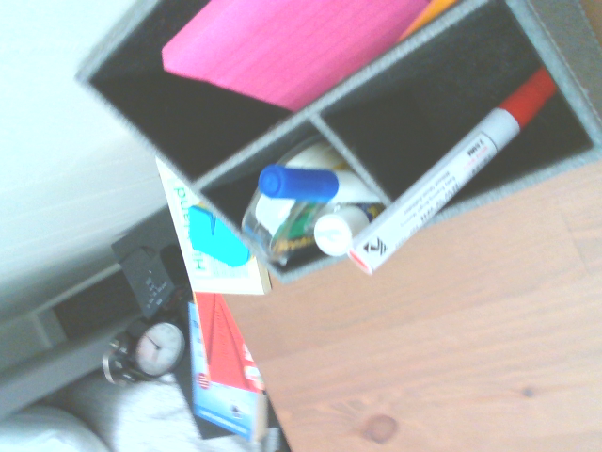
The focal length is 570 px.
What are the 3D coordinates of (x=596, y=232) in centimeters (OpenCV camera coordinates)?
(13.6, 0.2, 26.3)

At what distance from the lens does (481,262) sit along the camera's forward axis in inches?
11.81

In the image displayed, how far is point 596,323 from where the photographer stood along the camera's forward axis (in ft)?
0.92

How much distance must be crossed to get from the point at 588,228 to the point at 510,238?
0.04m

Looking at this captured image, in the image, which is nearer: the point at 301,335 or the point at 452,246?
the point at 452,246

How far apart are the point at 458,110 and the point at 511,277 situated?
0.09 metres

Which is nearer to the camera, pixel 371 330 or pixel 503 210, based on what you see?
pixel 503 210

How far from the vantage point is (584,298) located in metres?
0.28

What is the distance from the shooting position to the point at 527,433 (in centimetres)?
32.3

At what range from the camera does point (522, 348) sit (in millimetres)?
306

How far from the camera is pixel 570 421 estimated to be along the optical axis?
30.6cm

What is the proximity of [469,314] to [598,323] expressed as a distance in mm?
63

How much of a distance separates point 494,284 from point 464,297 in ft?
0.06

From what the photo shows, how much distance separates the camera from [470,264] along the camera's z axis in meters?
0.30

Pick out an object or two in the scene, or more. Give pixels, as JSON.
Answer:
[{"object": "blue-capped bottle", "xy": [296, 184]}, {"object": "marker", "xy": [442, 174]}, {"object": "grey holder", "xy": [562, 66]}]

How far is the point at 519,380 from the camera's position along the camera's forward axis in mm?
313

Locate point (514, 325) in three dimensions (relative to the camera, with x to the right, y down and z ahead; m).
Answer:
(0.113, 0.052, 0.303)
